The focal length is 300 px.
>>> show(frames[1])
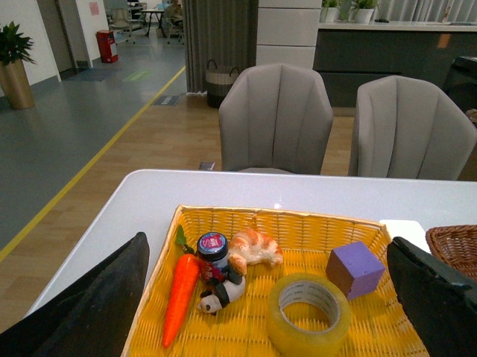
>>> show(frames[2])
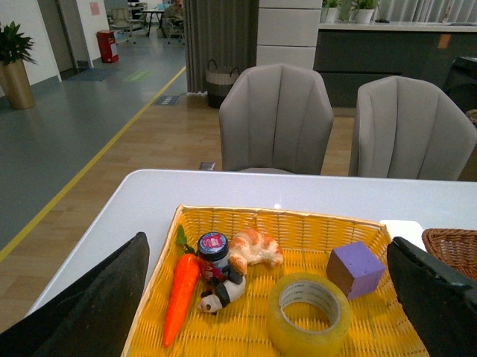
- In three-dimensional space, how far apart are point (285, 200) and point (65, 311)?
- 26.1 inches
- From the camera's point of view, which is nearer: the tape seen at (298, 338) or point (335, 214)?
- the tape seen at (298, 338)
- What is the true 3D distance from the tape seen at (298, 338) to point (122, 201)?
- 20.0 inches
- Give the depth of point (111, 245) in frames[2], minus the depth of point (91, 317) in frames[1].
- 19.9 inches
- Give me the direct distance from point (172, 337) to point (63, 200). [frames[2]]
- 68.0 inches
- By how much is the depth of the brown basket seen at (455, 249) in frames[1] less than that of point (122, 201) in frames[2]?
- 7.6 inches
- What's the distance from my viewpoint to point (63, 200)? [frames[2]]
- 71.1 inches
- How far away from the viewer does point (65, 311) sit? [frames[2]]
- 2.5 inches
